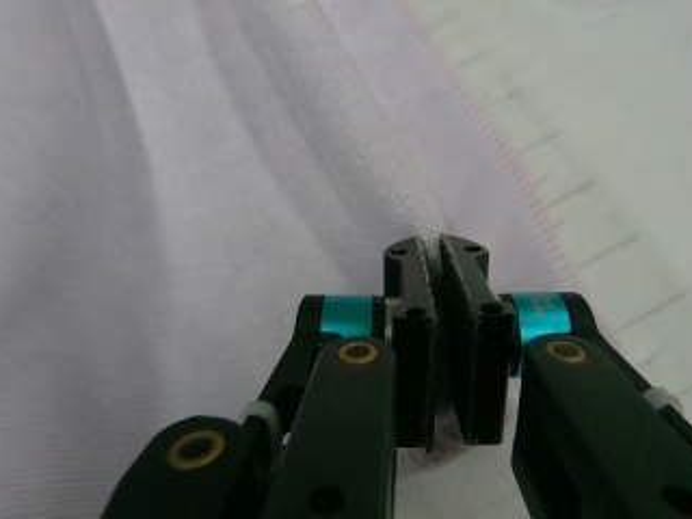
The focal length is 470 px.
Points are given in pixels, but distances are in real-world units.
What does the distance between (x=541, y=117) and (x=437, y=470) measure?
4.32 inches

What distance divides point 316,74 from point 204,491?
124 mm

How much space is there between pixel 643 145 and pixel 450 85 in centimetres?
6.3

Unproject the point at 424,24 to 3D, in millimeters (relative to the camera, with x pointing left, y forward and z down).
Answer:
(-28, 166, -84)

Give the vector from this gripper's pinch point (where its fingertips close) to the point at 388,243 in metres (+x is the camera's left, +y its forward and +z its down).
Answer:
(0.006, 0.010, -0.011)

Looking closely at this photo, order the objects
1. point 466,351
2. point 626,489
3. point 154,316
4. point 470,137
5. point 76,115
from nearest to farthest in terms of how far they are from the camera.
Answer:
point 626,489, point 466,351, point 154,316, point 470,137, point 76,115

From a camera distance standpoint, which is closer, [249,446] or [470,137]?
[249,446]

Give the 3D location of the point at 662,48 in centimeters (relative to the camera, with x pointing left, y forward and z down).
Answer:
(-10.7, 15.0, -7.1)

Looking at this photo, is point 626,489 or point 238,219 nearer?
point 626,489

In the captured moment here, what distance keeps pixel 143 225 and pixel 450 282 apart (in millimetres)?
95

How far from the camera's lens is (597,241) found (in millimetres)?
128

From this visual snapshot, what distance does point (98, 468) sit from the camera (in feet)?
0.344

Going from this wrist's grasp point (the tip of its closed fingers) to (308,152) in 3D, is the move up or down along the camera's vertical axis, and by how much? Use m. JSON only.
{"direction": "up", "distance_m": 0.039}

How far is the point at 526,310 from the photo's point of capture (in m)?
0.080

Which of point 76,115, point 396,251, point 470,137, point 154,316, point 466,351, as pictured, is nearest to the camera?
point 466,351

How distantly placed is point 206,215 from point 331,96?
0.051 meters

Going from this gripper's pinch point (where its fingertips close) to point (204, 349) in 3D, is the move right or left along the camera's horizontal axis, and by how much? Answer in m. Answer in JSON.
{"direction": "left", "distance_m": 0.052}

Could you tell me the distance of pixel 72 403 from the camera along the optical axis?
11.5cm

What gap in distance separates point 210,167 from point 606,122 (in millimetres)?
125

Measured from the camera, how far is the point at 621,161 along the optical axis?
0.136 m

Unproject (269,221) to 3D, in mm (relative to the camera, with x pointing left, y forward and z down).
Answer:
(21, 135, -11)

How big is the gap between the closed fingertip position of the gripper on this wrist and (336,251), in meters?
0.025

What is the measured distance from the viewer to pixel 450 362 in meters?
0.092

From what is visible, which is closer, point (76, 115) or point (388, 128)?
point (388, 128)

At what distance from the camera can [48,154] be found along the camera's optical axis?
160 mm

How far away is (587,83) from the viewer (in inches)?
5.84

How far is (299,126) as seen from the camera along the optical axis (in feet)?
0.487
